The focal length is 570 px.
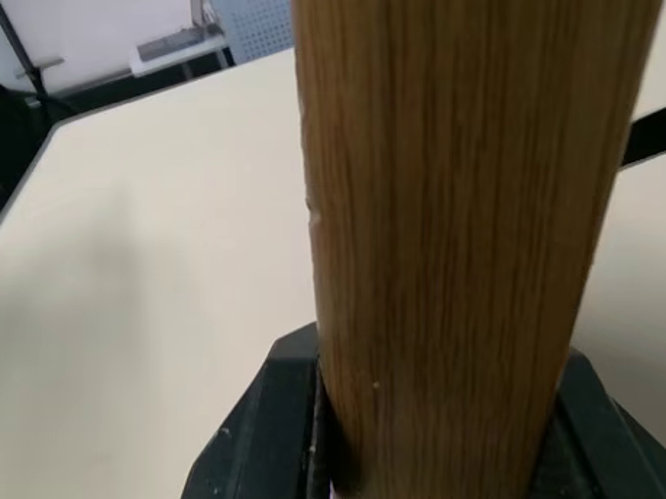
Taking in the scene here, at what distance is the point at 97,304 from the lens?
0.273 m

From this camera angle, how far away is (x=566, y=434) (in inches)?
2.45

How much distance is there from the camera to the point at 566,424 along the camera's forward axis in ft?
0.207

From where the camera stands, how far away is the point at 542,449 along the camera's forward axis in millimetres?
67

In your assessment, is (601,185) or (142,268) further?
(142,268)

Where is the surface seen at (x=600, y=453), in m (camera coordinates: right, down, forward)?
(0.029, 0.022, 0.058)

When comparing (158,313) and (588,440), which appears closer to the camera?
(588,440)

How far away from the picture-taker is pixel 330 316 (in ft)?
0.201

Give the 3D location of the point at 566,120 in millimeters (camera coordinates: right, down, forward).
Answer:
(21, -12, 51)

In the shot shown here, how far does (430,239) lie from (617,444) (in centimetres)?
3.1

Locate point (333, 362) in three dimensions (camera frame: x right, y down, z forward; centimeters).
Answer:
(0.0, 1.3, 6.4)

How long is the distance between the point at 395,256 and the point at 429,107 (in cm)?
1.5

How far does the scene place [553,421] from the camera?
0.065 metres

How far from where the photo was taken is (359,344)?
0.061m

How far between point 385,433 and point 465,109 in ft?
0.126

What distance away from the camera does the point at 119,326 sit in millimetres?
250

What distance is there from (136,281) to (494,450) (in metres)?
0.246

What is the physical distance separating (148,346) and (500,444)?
0.191 metres

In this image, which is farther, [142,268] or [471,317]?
[142,268]

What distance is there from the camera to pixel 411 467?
0.069m
